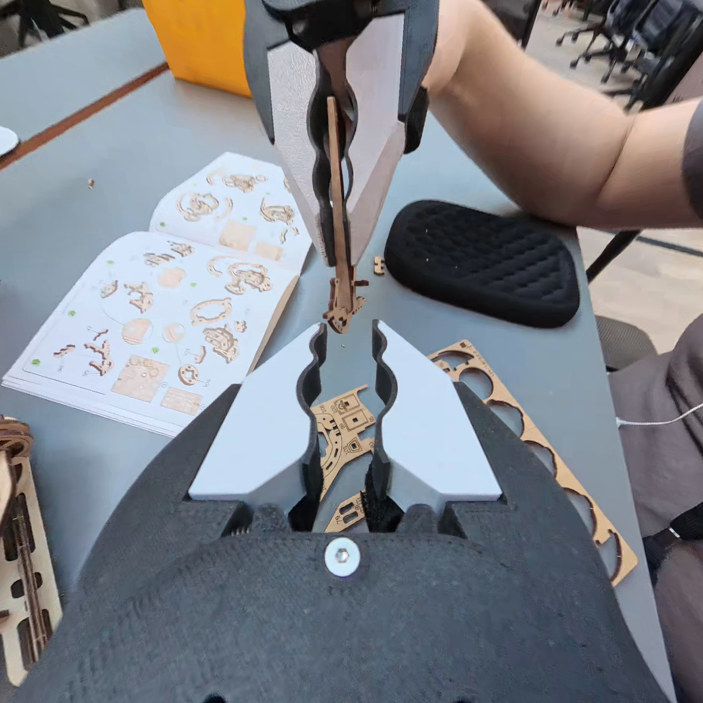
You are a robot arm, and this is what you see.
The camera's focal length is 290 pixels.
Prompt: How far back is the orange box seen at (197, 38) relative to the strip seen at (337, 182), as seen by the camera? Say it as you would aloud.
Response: Twenty-two centimetres

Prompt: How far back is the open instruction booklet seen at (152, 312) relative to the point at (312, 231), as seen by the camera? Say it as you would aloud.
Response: Six centimetres

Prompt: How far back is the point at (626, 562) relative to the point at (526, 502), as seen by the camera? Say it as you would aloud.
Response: Eleven centimetres

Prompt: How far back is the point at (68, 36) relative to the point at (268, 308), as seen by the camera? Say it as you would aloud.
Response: Twenty-two centimetres

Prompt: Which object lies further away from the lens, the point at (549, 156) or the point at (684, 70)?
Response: The point at (684, 70)

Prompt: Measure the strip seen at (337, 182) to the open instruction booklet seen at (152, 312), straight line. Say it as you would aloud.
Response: Sixteen centimetres

